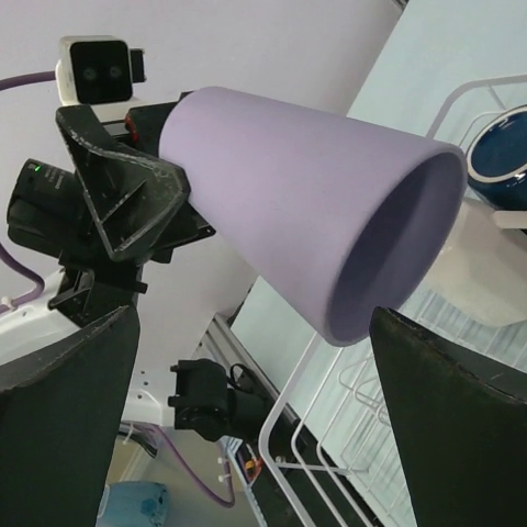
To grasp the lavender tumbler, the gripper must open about 7.0 centimetres.
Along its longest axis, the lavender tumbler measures 11.8 centimetres.
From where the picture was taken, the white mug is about 32.2 centimetres away.
